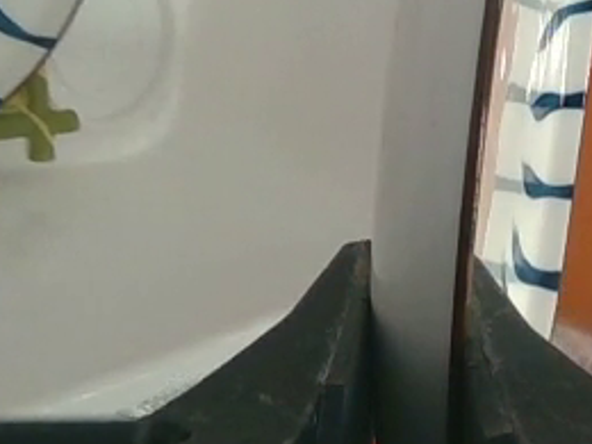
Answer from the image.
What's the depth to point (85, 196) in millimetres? Somewhere near 340 millimetres.
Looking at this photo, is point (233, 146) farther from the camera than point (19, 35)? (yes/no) yes
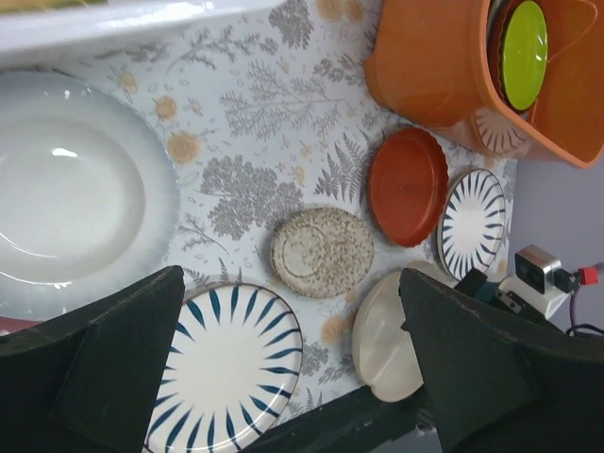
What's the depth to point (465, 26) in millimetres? Somewhere near 339 millimetres.
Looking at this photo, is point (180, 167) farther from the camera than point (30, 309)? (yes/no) yes
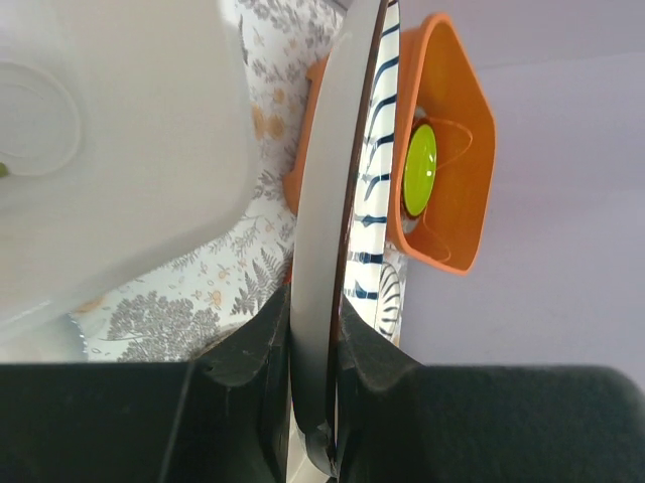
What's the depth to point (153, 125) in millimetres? Somewhere near 241 millimetres.
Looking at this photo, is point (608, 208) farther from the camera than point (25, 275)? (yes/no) yes
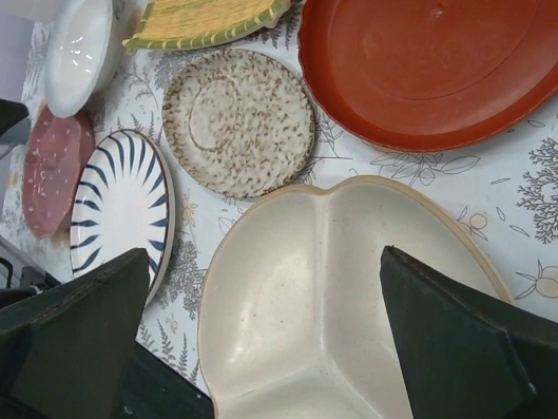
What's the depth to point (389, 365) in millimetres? Somewhere near 222 millimetres.
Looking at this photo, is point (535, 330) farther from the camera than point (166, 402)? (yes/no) no
